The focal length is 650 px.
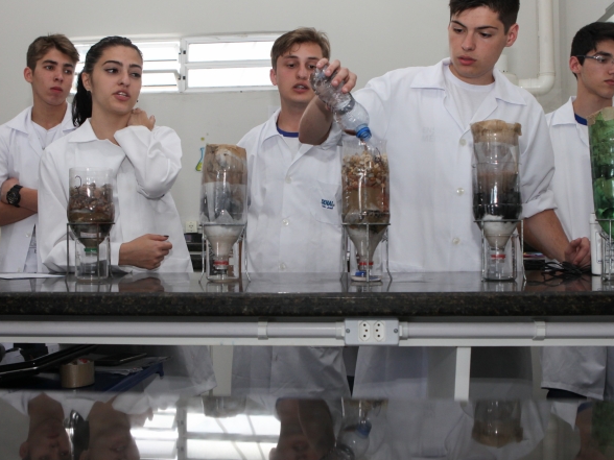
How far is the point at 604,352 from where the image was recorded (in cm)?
169

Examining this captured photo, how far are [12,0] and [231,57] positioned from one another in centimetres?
151

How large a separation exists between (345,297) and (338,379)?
42cm

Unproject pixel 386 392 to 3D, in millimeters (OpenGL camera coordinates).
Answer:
(165, -338, -1347)

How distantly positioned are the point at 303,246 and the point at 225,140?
220 cm

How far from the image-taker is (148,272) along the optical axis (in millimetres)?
1588

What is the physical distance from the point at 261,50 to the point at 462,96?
249 centimetres

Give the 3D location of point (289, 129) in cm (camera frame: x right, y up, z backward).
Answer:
(-6, 36, -234)

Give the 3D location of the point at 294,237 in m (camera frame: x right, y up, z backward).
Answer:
(-0.04, -0.02, -2.17)

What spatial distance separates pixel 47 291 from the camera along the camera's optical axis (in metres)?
1.03

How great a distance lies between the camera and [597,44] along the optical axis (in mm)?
2584

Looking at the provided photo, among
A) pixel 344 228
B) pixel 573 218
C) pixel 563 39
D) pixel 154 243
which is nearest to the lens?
pixel 344 228

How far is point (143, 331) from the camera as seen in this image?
1014mm

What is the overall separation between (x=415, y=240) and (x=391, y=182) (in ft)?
0.63

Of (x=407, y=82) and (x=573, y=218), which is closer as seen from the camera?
(x=407, y=82)

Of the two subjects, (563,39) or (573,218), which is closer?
(573,218)

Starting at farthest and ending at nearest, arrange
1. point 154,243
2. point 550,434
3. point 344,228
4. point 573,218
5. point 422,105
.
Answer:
point 573,218 → point 422,105 → point 154,243 → point 344,228 → point 550,434

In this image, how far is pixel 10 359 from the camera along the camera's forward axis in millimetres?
1499

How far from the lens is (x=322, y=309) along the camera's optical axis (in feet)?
3.10

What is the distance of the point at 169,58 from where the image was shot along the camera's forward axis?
13.9ft

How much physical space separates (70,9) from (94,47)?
247 cm

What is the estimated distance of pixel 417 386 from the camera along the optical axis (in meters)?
1.31

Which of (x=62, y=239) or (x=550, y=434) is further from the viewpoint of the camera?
(x=62, y=239)
